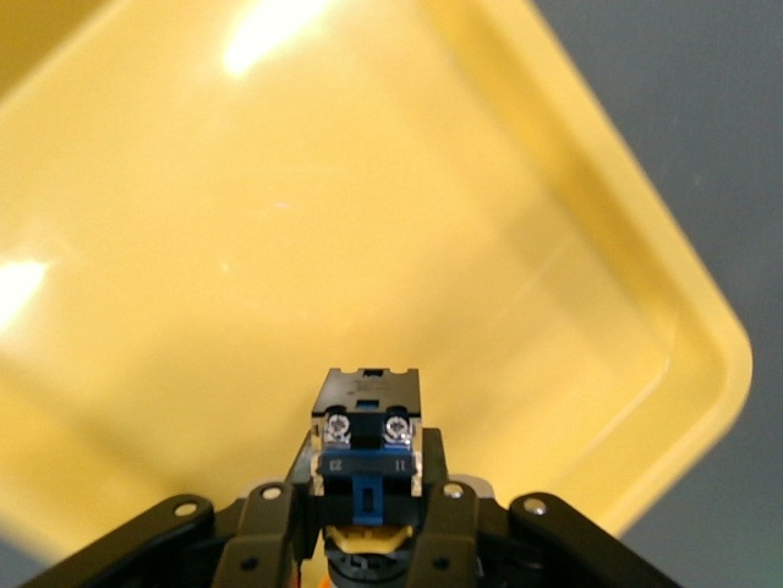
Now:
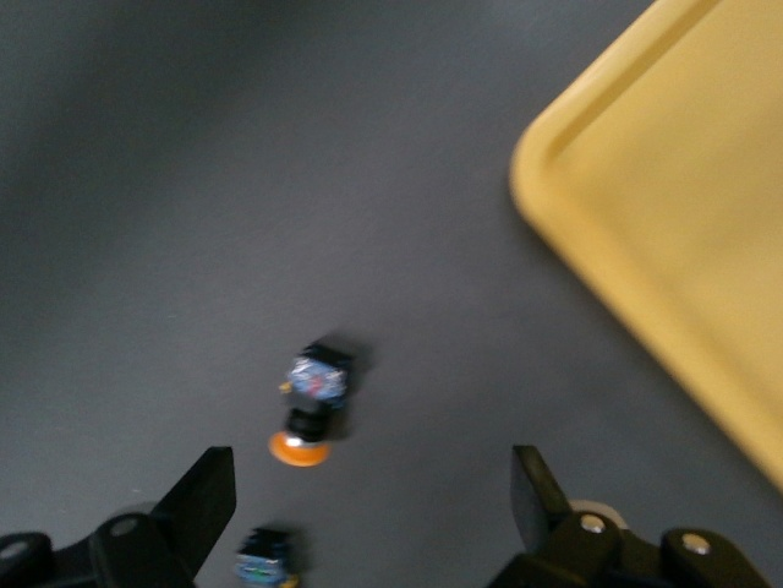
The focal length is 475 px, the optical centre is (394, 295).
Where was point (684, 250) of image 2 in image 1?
[107, 382]
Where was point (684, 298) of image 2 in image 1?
[123, 447]
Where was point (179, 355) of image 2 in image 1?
out of view
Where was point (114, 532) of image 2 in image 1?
on the gripper
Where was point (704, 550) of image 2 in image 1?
on the gripper
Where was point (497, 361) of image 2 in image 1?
out of view
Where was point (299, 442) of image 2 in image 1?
out of view
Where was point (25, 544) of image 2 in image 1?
on the gripper
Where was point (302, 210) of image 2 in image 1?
out of view
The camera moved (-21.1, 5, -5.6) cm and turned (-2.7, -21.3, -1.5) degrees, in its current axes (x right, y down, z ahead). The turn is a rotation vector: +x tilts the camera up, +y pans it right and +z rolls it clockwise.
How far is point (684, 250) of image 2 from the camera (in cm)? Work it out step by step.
Match in image 1: (107, 382)
Lens distortion: small
Without the rotation = (107, 382) rotated by (2.7, 21.3, 1.5) degrees = (311, 345)
Disparity in x = 311 - 684 = -373 px
Pixels from centre = 311 - 394 = -83 px
Depth = (focal length * move right - pixels from centre * move ahead) / disparity = (475 * (-21.1) - (-83) * (-5.6)) / (-373) = (-10022.5 - 464.8) / (-373) = -10487.3 / (-373) = 28.1 cm
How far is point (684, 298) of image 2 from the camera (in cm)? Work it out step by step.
Match in image 1: (123, 447)
Lens distortion: small
Without the rotation = (123, 447) rotated by (2.7, 21.3, 1.5) degrees = (323, 402)
Disparity in x = 323 - 684 = -361 px
Pixels from centre = 323 - 394 = -71 px
Depth = (focal length * move right - pixels from centre * move ahead) / disparity = (475 * (-21.1) - (-71) * (-5.6)) / (-361) = (-10022.5 - 397.6) / (-361) = -10420.1 / (-361) = 28.9 cm
